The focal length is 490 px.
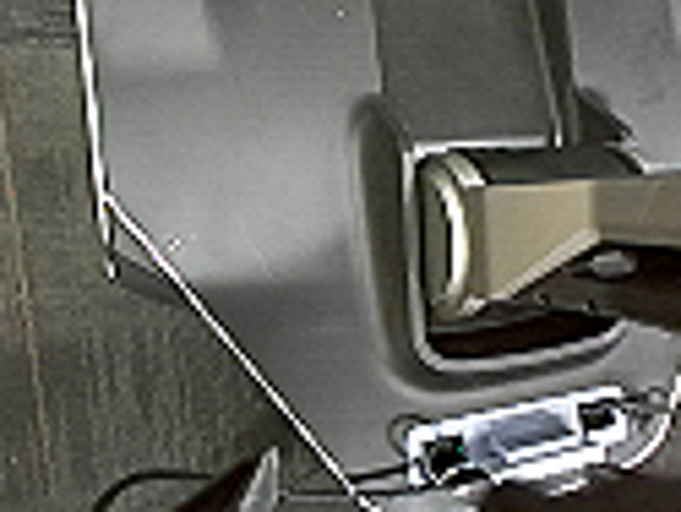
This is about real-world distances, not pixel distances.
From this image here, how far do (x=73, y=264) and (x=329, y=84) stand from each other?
1.517ft

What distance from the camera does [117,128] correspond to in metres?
0.358

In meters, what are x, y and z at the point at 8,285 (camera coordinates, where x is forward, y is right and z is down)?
(0.635, -0.437, 0.040)

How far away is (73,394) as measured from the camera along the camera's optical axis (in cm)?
67.1

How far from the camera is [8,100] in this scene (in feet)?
2.048

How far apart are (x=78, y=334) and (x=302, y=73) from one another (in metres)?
0.499

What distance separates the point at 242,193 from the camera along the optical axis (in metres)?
0.379

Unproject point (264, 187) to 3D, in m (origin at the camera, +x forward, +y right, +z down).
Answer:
(0.383, -0.059, -0.053)

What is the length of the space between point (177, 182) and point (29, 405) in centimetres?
49.0

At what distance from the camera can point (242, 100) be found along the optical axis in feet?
1.249

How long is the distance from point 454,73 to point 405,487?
37.4 cm

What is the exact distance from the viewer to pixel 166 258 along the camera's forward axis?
364 millimetres

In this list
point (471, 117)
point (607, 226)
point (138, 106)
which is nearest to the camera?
point (607, 226)

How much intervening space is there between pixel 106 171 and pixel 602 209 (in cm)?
32.7

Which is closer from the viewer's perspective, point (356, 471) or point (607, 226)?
point (607, 226)

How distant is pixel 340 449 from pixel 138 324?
16.31 inches

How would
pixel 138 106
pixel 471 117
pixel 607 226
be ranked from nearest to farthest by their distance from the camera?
pixel 607 226 → pixel 138 106 → pixel 471 117

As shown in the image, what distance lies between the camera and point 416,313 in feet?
1.248

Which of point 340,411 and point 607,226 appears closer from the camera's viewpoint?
point 607,226

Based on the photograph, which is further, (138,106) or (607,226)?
(138,106)

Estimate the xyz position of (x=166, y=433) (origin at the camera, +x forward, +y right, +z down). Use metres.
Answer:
(0.710, -0.257, 0.262)

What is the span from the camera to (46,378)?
2.172ft

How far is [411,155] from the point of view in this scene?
37.0 cm
